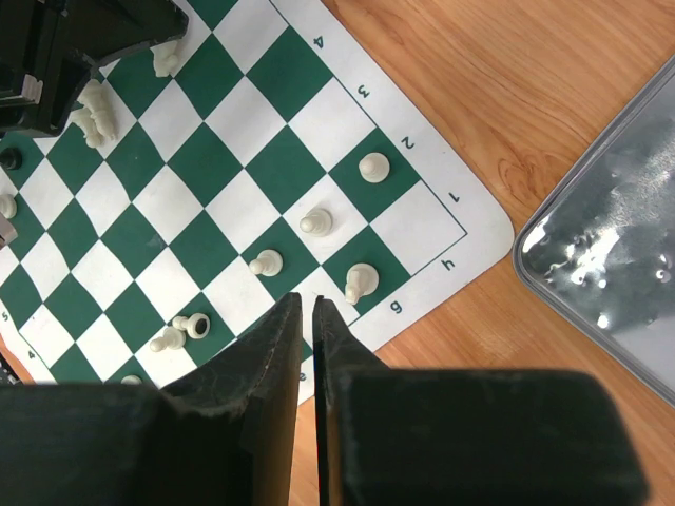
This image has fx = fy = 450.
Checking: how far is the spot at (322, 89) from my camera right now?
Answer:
Somewhere near 24.9 centimeters.
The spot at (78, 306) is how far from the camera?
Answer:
It's 31.5 centimeters away.
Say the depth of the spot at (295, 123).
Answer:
The camera is 25.6 centimeters from the spot at (295, 123).
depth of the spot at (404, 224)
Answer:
It's roughly 24.6 centimeters from the lens.
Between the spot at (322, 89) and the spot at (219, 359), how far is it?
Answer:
Close to 19.5 centimeters.
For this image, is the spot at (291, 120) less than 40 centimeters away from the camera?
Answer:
yes
